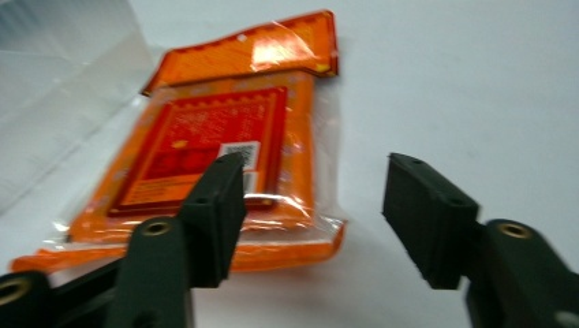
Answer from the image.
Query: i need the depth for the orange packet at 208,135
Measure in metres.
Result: I'd estimate 0.203 metres.
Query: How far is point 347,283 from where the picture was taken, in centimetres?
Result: It's about 14.6 centimetres away.
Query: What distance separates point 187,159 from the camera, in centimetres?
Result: Looks like 19.0 centimetres.
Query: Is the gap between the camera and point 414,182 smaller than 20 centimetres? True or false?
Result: True
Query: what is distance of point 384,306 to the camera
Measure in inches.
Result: Roughly 5.4 inches from the viewpoint.
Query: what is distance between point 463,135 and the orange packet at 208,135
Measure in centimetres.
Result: roughly 17.0 centimetres
